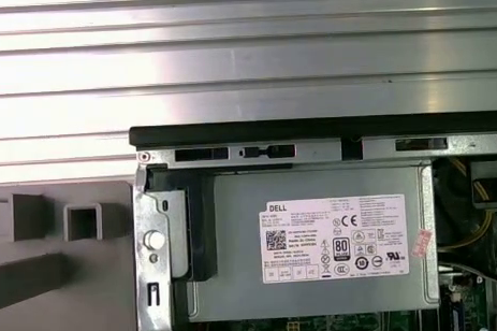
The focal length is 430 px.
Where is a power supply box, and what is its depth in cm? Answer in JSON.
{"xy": [312, 241], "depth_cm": 22.4}
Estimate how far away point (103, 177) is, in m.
0.38
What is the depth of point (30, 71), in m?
0.38
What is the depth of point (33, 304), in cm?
37.0
